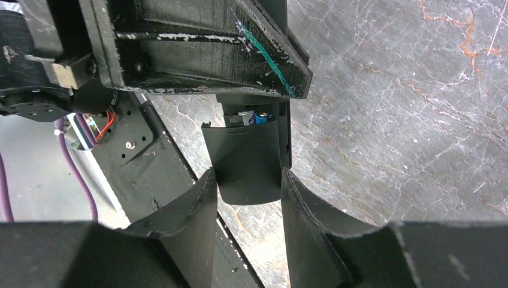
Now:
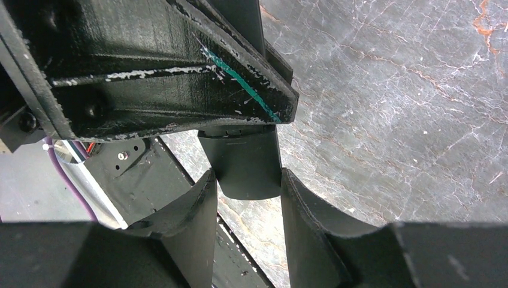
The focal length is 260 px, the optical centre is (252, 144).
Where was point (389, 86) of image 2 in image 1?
[384, 96]
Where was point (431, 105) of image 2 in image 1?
[421, 116]
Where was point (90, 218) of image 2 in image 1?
[90, 208]
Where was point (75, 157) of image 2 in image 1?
[83, 144]
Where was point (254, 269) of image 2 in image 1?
[245, 266]
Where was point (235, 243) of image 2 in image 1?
[228, 239]
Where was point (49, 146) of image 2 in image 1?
[60, 132]
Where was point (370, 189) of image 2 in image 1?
[362, 192]
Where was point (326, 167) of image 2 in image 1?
[322, 168]
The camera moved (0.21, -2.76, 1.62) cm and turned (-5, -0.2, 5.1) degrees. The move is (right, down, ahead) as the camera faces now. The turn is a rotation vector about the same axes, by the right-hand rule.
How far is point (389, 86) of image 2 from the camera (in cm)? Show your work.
Same point in image 1: (384, 96)
Lens distortion: small
Without the rotation = (384, 96) rotated by (5, 0.2, -5.1) degrees = (382, 60)
Disparity in y = 60 - 86 = -26 px
Pixels from centre = 60 - 144 = -84 px
Depth = (focal length * move down - pixels from centre * move ahead) / disparity = (260 * (-2.76) - (-84) * 1.62) / (-26) = (-717.6 - (-136.08)) / (-26) = -581.52 / (-26) = 22.4 cm
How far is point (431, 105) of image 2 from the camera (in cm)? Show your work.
Same point in image 1: (421, 116)
Lens distortion: small
Without the rotation = (421, 116) rotated by (5, 0.2, -5.1) degrees = (421, 77)
Disparity in y = 77 - 105 = -28 px
Pixels from centre = 77 - 144 = -67 px
Depth = (focal length * move down - pixels from centre * move ahead) / disparity = (260 * (-2.76) - (-67) * 1.62) / (-28) = (-717.6 - (-108.54)) / (-28) = -609.06 / (-28) = 21.8 cm
